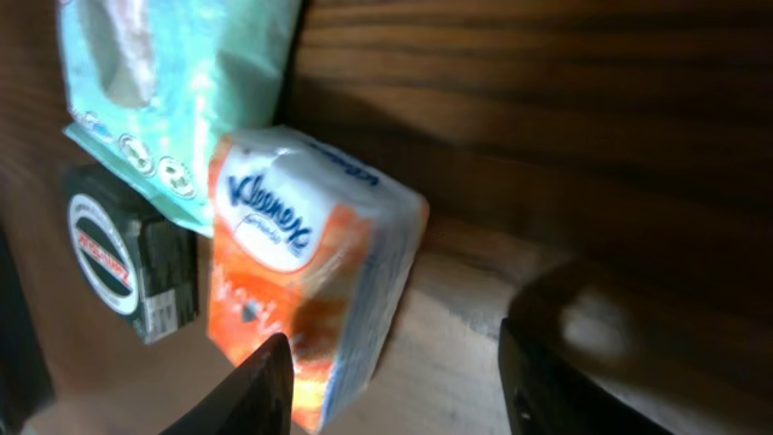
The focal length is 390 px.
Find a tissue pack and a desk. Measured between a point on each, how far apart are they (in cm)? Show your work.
Tissue pack: at (313, 242), depth ~ 8.5 cm
Desk: at (604, 144), depth ~ 7.5 cm
Gap in the image plane ~ 6.1 cm
Depth gap = 8.5 - 7.5 = 1.0 cm
Total distance = sqrt(gap in the image plane**2 + depth gap**2) = sqrt(6.1**2 + 1.0**2) = 6.2 cm
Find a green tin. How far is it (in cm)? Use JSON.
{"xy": [121, 261], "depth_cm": 15.8}
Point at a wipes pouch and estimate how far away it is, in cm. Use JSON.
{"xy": [181, 83], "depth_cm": 9.8}
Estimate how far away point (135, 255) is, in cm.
14.9
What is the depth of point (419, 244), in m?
0.10
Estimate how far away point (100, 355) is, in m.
0.30
